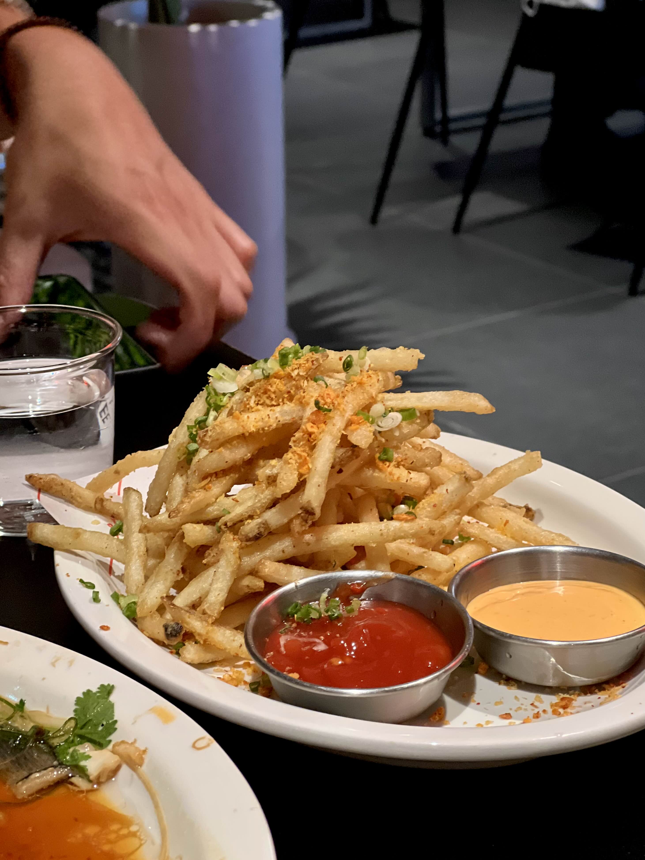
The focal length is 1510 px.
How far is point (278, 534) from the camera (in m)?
0.465
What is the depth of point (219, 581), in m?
0.444
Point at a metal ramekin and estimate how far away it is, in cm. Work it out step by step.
Location: (363, 697)
Edge pixels: (246, 644), (470, 646)
Apparent span = √((470 − 246)² + (646 − 644)²) = 224 px
True span ≈ 6.4 cm
Depth = focal length × true span ÷ apparent span = 1510 × 6.4 ÷ 224 = 43.1 cm
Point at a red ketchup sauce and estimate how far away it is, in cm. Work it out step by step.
Location: (360, 647)
Edge pixels: (264, 653), (448, 643)
Apparent span = √((448 − 264)² + (653 − 643)²) = 184 px
True span ≈ 5.3 cm
Depth = focal length × true span ÷ apparent span = 1510 × 5.3 ÷ 184 = 43.5 cm
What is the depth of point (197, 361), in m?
0.633
